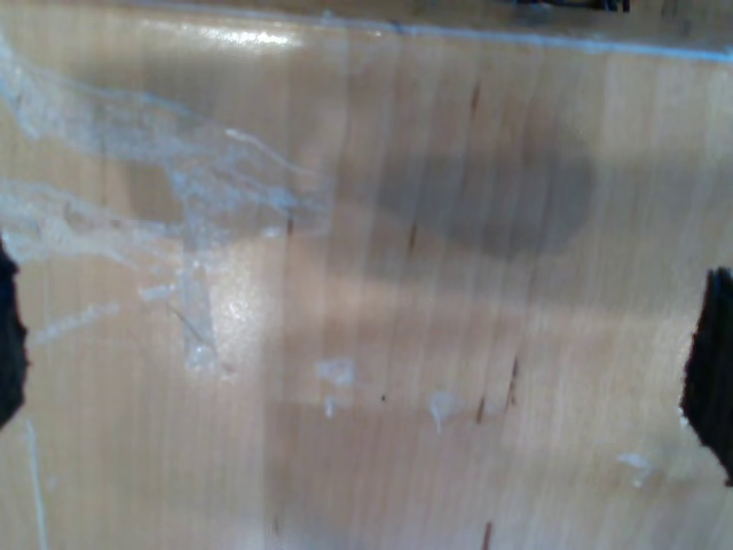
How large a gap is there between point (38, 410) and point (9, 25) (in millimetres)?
79

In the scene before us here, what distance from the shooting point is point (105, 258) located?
0.134 meters

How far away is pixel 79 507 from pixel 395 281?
0.304ft

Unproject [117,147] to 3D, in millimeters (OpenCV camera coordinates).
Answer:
(-46, -22, 125)

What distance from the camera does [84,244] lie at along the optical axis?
0.133 metres

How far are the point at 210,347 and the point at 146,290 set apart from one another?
0.017 metres

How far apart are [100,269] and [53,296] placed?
0.039ft

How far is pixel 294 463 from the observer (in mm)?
152

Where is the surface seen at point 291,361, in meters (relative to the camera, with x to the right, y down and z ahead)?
(-0.017, 0.018, 0.141)

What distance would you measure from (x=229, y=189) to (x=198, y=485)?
0.070 meters

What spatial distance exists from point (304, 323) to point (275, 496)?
0.045m

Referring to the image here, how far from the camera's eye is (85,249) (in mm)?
133

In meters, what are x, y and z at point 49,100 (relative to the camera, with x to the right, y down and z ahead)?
(-0.056, -0.030, 0.122)

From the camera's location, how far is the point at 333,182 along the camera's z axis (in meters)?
0.125

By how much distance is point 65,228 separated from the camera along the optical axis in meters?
0.132

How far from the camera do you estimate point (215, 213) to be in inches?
5.06

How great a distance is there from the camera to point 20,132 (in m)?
0.125

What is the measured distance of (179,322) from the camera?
0.455 ft
